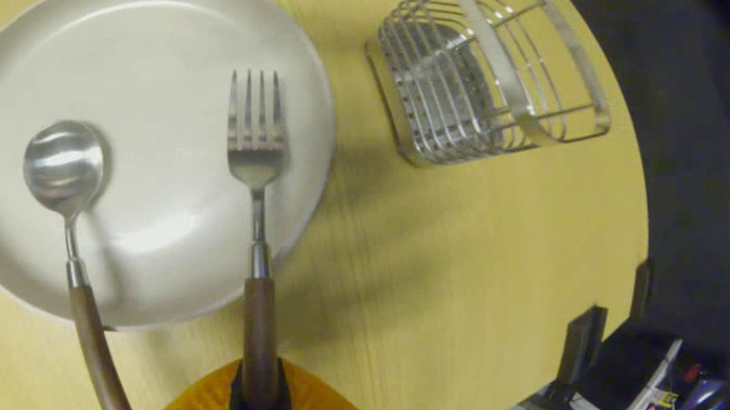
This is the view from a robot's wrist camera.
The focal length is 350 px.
Q: Please report the distance between the lens and the plate at (173, 35). Tell me briefly.
A: The scene depth at the plate at (173, 35) is 0.150 metres.
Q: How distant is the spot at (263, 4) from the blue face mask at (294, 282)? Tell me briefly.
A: This photo doesn't show any blue face mask.
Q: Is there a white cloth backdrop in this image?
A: no
Q: What's the 3D distance the spot at (269, 372) to the spot at (72, 392)? Answer in a sentence.
A: The direct distance between the spot at (269, 372) and the spot at (72, 392) works out to 0.138 metres.
